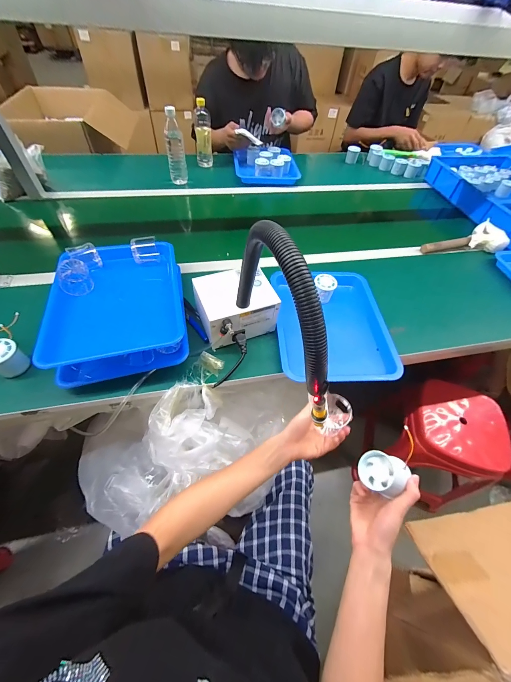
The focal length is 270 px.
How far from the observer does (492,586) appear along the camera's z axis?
368 millimetres

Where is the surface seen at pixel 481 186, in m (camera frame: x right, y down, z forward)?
(0.937, -0.639, 1.110)

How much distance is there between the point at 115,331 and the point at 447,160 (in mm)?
1603

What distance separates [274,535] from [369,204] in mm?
1615

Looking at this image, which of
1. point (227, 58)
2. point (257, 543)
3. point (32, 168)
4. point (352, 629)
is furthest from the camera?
point (227, 58)

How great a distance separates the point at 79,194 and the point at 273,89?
0.924 meters

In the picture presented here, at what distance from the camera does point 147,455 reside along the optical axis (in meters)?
0.582

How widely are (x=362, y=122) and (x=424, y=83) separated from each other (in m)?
0.321

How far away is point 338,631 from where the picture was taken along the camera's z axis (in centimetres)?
34.3

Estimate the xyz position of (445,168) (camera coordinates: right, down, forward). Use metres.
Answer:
(0.781, -0.707, 1.103)

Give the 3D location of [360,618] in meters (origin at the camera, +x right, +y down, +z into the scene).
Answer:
(0.131, 0.346, 0.335)

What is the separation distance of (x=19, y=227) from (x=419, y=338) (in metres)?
1.696

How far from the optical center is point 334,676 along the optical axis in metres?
0.318

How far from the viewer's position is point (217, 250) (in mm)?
1255

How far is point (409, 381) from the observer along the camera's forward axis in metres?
1.017

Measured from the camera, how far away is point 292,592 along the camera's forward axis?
0.494 meters

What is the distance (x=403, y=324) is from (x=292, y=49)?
1.201 metres

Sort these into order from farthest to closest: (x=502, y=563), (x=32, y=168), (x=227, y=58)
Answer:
1. (x=227, y=58)
2. (x=32, y=168)
3. (x=502, y=563)

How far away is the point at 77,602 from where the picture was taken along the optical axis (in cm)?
22.2

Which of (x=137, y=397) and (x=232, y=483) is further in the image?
(x=137, y=397)

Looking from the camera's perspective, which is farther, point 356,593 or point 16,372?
point 16,372

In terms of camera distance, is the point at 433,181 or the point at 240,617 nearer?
the point at 240,617

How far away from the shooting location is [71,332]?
0.527 m
